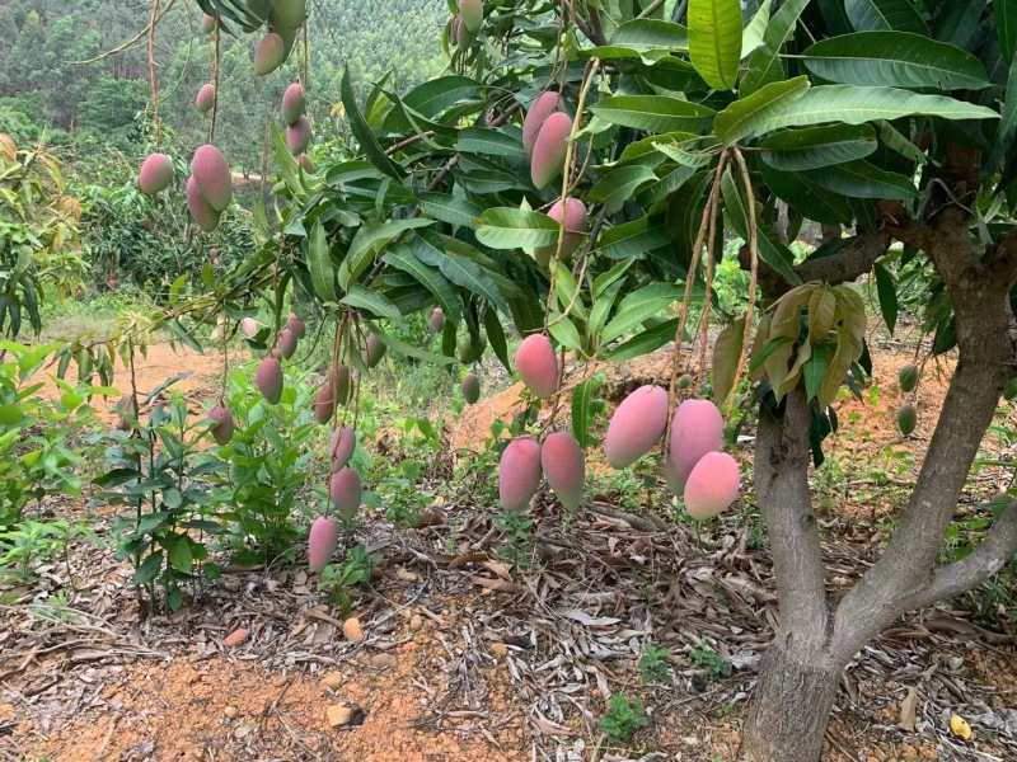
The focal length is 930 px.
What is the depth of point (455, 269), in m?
1.40
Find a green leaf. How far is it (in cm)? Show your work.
Position in the image: (842, 108)
Edge pixels: (717, 116), (997, 113)
Span in the image = sqrt((997 - 717)^2 + (116 - 113)^2) = 280 px
Physical span ≈ 27.5 cm
Distance = focal length * physical span / span in the image = 930 * 27.5 / 280 = 91.3 cm
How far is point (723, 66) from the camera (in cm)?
97.6
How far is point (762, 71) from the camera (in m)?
0.99
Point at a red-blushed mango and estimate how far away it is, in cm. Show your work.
Position in the image: (692, 440)
Edge pixels: (670, 489), (708, 400)
Span in the image = sqrt((708 - 670)^2 + (489 - 400)^2) = 97 px
Physical span ≈ 10.1 cm
Distance = focal length * physical span / span in the image = 930 * 10.1 / 97 = 96.8 cm
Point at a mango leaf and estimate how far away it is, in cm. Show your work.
Position in the image: (895, 61)
Edge pixels: (802, 53), (984, 70)
Span in the image = sqrt((984 - 802)^2 + (70 - 53)^2) = 183 px
Physical span ≈ 20.6 cm
Distance = focal length * physical span / span in the image = 930 * 20.6 / 183 = 104.7 cm
